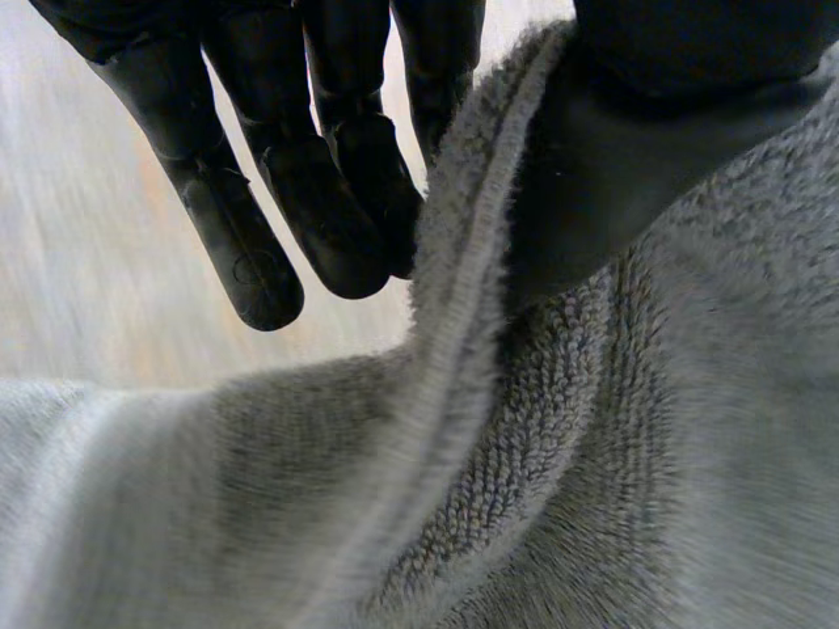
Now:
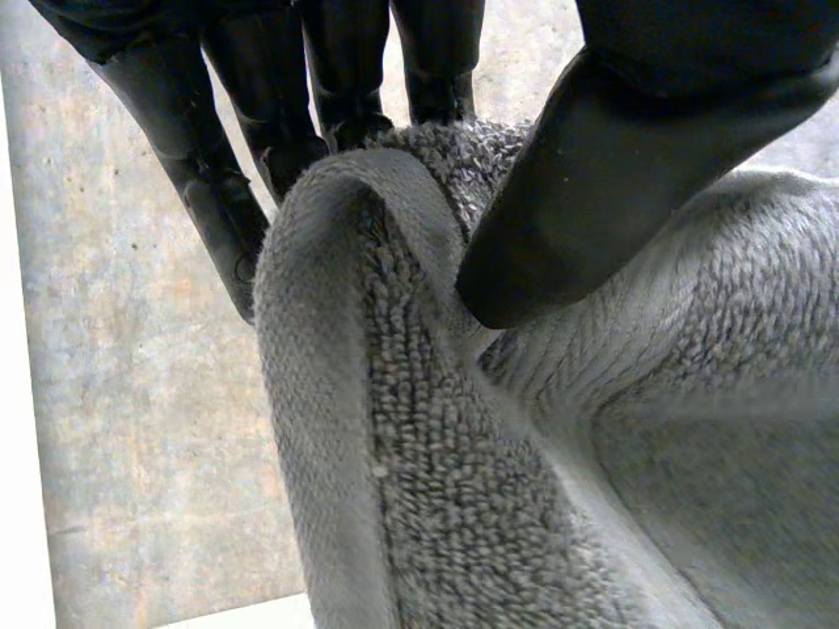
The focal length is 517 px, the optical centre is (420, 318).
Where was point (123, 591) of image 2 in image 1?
out of view
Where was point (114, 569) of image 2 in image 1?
out of view
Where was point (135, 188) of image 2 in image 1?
[64, 235]
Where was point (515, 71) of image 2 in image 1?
[496, 31]
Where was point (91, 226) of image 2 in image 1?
[13, 289]
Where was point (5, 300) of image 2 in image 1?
out of view
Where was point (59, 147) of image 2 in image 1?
out of view
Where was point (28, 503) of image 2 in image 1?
out of view
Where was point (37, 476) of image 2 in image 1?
out of view
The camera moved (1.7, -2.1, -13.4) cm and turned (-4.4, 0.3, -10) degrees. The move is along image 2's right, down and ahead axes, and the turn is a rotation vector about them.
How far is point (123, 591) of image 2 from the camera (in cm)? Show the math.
Same point in image 1: out of view, so can't triangulate
Estimated depth ≈ 61.8 cm
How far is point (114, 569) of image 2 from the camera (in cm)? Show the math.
Same point in image 1: out of view, so can't triangulate
Estimated depth ≈ 61.5 cm
